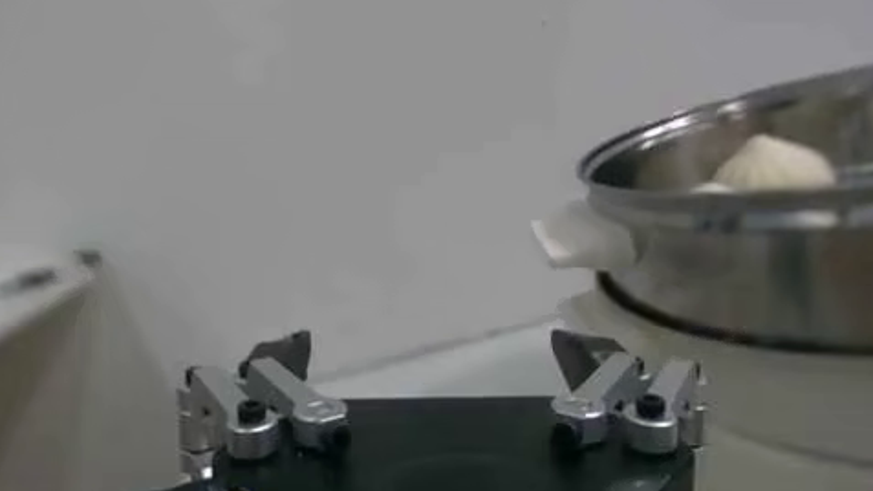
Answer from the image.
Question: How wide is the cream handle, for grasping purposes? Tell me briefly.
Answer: Close to 0.042 meters.

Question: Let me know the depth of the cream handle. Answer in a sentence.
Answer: The depth is 0.328 meters.

